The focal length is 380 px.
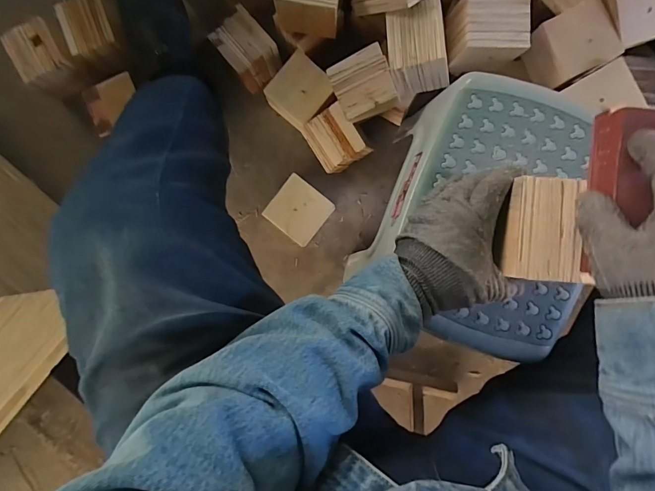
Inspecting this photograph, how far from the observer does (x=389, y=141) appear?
74.0 centimetres

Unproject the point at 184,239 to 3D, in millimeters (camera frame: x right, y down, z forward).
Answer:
(-116, -5, 309)

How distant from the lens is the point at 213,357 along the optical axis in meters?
0.270

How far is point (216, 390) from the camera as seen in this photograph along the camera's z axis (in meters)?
0.253

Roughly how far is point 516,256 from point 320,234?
0.450 m

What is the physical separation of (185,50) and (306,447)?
26.27 inches

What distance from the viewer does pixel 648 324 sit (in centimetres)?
25.9

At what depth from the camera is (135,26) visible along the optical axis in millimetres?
622

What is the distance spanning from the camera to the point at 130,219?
0.301 meters

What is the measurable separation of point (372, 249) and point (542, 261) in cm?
22.3

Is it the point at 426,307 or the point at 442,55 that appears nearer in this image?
the point at 426,307

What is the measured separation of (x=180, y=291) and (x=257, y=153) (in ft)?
1.709

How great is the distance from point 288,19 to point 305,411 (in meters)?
0.610

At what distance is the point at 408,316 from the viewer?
1.101 feet

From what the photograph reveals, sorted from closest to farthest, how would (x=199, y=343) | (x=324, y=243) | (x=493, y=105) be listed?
1. (x=199, y=343)
2. (x=493, y=105)
3. (x=324, y=243)

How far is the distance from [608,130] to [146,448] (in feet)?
1.352

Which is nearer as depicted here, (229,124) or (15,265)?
(15,265)

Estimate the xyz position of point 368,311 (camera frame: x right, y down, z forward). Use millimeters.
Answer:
(34, 55, 318)

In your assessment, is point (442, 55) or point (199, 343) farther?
point (442, 55)

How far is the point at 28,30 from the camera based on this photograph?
0.720m

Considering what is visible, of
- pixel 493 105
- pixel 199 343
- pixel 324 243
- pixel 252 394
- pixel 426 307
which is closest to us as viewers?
pixel 252 394

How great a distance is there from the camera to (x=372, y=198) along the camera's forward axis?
75.4 cm

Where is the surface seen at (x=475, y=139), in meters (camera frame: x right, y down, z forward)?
(0.168, -0.121, 0.439)
